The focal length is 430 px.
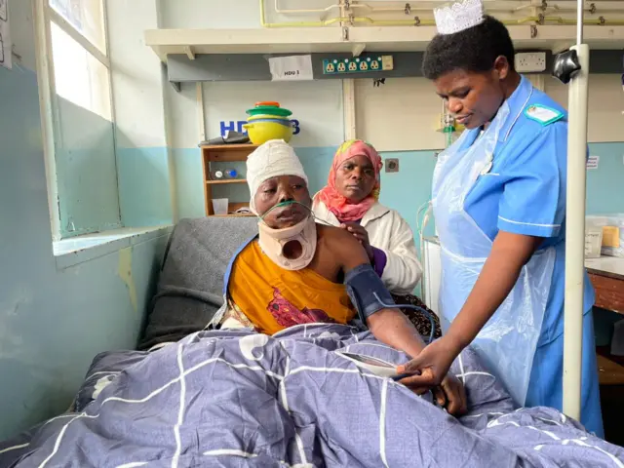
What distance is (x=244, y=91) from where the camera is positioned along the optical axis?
9.39ft

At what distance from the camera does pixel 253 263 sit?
1.34 m

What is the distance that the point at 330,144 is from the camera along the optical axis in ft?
9.70

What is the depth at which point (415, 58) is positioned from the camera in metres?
2.73

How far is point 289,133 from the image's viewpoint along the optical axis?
2627 millimetres

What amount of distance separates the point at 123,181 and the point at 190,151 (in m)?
0.47

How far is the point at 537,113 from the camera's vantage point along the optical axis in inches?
35.4

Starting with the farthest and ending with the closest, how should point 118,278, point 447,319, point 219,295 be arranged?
1. point 219,295
2. point 118,278
3. point 447,319

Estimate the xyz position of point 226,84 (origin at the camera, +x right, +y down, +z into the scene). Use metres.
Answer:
(-0.57, -0.99, 2.84)

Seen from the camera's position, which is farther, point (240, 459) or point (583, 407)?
point (583, 407)

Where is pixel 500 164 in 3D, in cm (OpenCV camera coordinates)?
(41, -15, 93)

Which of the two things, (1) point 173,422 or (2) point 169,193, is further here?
(2) point 169,193

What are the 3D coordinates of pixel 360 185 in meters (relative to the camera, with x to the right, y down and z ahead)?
(0.20, -0.20, 1.79)

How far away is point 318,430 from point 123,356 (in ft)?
2.27

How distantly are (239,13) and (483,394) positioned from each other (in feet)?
9.00

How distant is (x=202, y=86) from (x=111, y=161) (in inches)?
30.0

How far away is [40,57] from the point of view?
1646 millimetres

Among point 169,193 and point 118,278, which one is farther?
point 169,193

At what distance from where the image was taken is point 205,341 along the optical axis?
90cm

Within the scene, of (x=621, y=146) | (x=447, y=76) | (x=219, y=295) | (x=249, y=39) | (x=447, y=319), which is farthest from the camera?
(x=621, y=146)

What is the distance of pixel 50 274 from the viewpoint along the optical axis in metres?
1.05

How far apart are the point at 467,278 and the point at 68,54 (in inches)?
83.3

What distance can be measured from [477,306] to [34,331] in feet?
3.15
